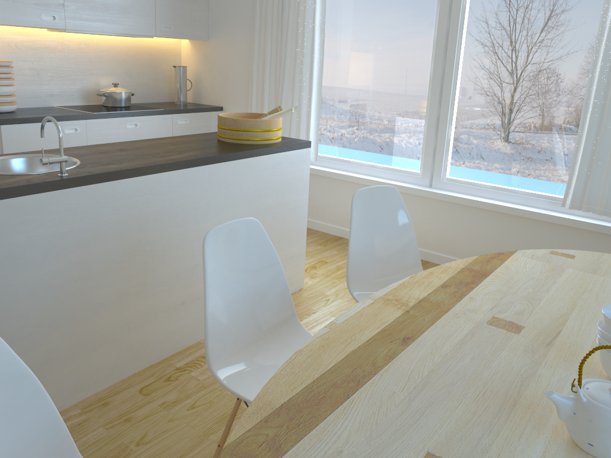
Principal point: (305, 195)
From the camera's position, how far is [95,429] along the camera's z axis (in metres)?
2.04

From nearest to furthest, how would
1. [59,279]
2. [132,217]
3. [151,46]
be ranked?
[59,279], [132,217], [151,46]

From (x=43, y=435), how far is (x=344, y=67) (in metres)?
3.57

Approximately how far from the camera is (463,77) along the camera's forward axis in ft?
12.0

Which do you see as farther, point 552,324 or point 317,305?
point 317,305

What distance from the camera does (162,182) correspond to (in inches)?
91.6

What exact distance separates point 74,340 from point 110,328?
161mm

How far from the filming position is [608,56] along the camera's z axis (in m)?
3.00

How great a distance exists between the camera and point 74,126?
12.6ft

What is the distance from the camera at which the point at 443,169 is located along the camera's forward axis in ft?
12.6

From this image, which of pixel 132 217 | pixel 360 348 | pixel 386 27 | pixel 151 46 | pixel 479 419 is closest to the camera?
pixel 479 419

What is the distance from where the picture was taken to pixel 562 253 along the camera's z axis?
2087 millimetres

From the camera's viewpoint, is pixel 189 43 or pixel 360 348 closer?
pixel 360 348

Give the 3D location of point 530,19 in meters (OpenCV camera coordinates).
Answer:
(1.42, -1.12, 3.35)

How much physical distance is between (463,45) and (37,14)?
2970 millimetres

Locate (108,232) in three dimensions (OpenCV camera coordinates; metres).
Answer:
(-0.80, 0.15, 2.15)

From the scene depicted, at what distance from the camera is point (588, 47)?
10.4ft

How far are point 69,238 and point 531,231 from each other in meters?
2.80

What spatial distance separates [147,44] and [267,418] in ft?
14.7

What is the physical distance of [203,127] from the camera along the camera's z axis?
4.84 metres

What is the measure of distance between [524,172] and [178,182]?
2.34 m

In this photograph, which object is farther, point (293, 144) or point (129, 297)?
point (293, 144)

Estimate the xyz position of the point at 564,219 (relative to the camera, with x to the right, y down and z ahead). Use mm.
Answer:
(1618, 150, 3295)
